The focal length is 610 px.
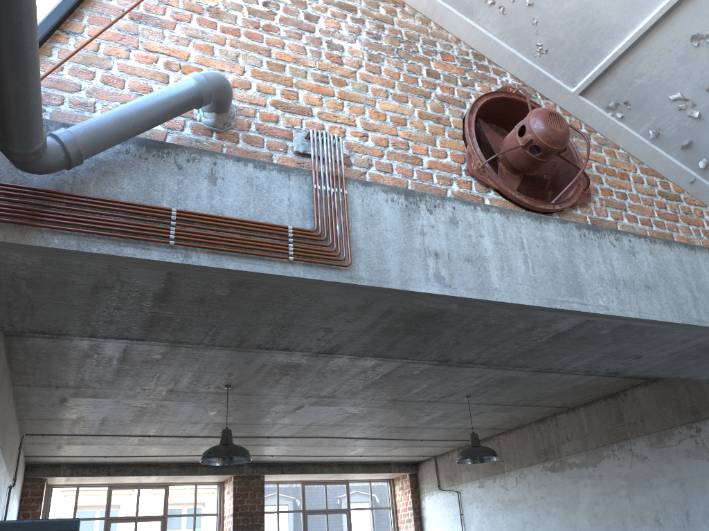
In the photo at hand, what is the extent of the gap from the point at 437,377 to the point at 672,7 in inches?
161

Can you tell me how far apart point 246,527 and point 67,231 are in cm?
891

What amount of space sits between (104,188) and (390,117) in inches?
74.5

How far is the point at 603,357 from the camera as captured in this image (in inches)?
185

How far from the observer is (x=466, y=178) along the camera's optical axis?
4.01 m

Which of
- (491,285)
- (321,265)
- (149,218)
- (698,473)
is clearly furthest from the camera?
(698,473)

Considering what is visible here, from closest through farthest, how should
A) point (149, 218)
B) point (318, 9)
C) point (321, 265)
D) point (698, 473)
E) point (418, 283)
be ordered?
point (149, 218), point (321, 265), point (418, 283), point (318, 9), point (698, 473)

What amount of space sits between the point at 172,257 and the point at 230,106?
107 cm

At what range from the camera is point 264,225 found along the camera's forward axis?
3.09 m

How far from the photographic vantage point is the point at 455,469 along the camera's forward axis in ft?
35.4

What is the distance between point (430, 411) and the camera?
8073mm

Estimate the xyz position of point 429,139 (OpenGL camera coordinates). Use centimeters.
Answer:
(49, 83, -403)

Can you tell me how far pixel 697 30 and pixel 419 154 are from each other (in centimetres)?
204

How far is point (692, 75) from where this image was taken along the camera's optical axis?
4300mm

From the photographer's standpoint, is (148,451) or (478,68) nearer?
(478,68)

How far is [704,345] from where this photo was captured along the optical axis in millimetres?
4593

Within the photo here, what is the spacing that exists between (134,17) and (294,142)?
1.14 meters

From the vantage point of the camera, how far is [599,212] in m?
4.44

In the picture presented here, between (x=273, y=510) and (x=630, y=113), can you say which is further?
(x=273, y=510)

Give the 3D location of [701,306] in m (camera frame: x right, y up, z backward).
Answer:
(2.41, -0.29, -4.27)

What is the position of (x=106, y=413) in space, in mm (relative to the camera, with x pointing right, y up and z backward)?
(-2808, -1677, -6965)

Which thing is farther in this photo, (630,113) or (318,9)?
(630,113)

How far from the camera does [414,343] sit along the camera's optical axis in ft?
13.4
